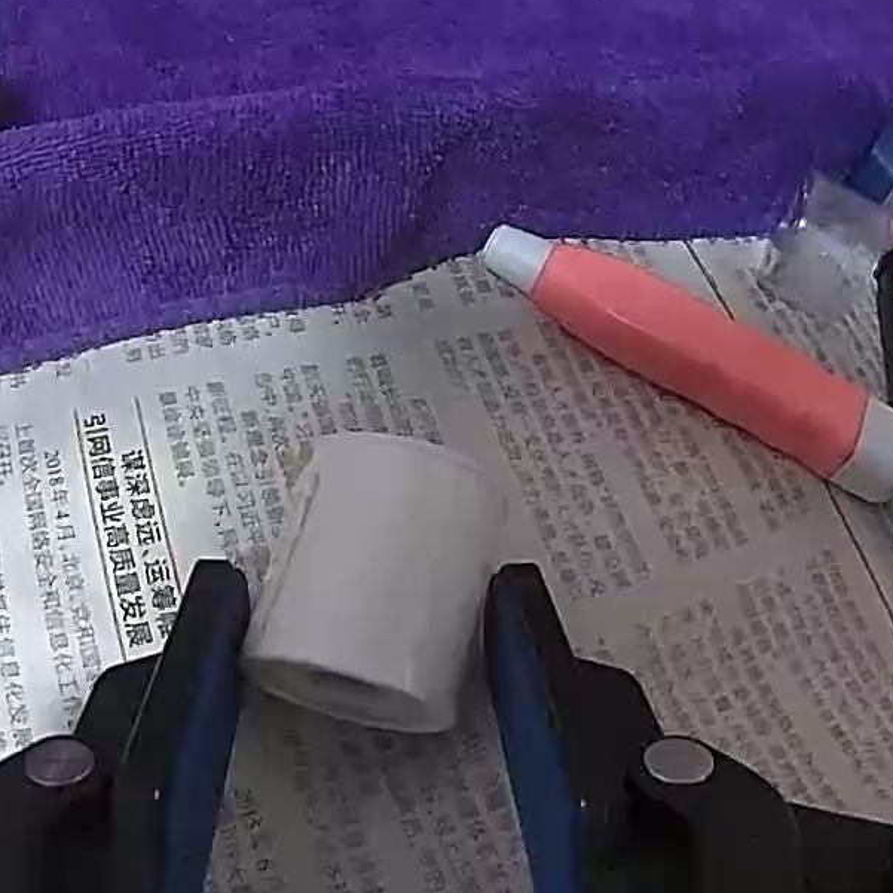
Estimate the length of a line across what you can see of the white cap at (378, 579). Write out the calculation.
Real span ≈ 2.7 cm
Opposite edges: (269, 551), (482, 607)
Span in the image = √((482 − 269)² + (607 − 551)²) = 220 px
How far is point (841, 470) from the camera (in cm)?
14.4
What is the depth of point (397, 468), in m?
0.111
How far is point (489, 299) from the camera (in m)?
0.165
